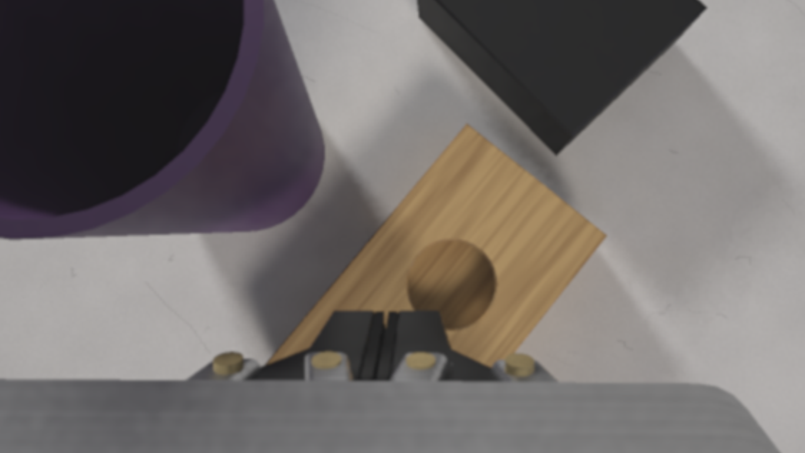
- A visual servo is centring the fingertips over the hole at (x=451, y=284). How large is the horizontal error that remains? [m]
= 0.017
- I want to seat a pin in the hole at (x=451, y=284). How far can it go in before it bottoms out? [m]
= 0.010
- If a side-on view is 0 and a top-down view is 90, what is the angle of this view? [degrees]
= 84
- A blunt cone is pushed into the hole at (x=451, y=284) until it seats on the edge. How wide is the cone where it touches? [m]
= 0.024
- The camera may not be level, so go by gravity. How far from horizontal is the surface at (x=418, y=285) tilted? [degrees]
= 0
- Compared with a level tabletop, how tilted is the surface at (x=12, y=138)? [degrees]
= 85
